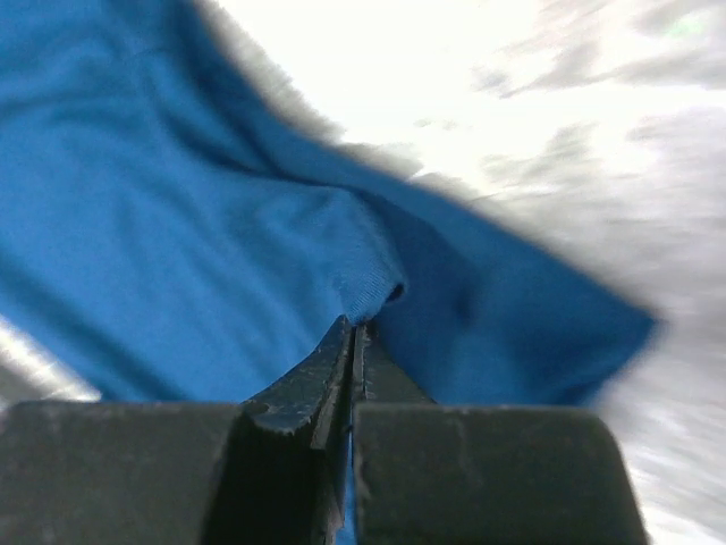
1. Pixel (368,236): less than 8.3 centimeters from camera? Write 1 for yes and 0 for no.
0
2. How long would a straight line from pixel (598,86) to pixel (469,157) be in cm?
4.1
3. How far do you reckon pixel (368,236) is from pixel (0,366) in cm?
45.5
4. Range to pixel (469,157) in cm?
14.5
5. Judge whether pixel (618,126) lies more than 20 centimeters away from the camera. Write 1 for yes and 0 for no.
0
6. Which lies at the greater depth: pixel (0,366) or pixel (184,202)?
pixel (0,366)
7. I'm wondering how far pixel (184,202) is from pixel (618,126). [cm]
17.4
